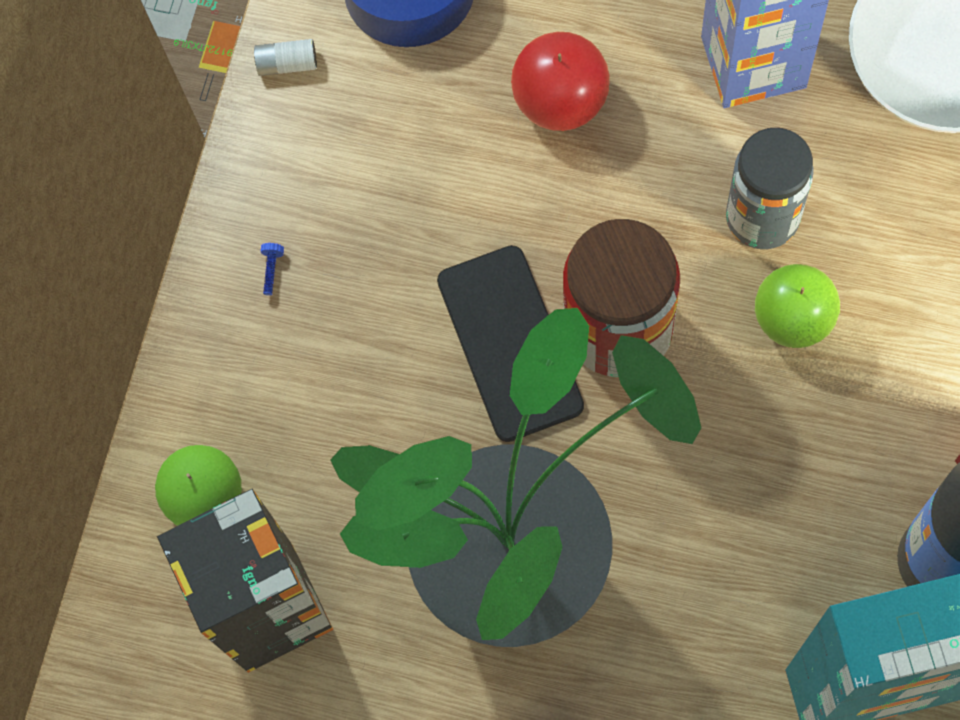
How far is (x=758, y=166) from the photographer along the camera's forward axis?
143.6cm

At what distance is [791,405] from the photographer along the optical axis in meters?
1.500

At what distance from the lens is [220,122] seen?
1602mm

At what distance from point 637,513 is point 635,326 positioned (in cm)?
16.6

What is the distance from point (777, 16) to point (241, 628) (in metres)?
0.612

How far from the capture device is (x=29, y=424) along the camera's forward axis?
1984 mm

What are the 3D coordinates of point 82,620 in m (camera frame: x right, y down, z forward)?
(-0.312, 0.205, 1.478)

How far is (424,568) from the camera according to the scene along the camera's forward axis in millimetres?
1341

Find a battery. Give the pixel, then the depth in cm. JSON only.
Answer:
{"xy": [285, 57], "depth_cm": 159.0}

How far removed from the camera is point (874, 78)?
1.564 m

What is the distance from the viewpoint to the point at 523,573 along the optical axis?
1213mm

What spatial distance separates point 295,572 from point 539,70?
1.532 feet

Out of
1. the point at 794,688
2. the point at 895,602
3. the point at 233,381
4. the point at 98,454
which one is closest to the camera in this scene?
the point at 895,602

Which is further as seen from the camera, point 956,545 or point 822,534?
point 822,534

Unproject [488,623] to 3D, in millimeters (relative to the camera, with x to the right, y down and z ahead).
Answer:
(5, 169, 1204)

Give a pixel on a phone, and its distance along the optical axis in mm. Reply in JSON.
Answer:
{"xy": [496, 332], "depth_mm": 1523}

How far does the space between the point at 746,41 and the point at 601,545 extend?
42.0 cm

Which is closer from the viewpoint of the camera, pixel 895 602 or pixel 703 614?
pixel 895 602

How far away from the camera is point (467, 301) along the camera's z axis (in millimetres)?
1532
